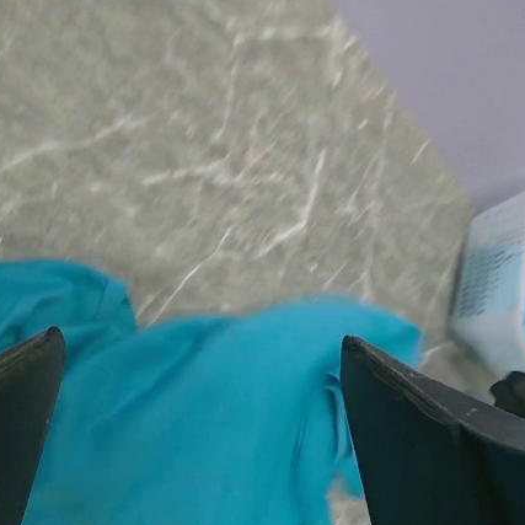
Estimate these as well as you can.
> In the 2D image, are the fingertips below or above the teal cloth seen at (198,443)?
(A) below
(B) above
B
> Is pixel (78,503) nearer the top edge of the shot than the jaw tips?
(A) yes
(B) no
B
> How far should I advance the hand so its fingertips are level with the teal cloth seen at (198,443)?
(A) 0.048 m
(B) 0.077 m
A
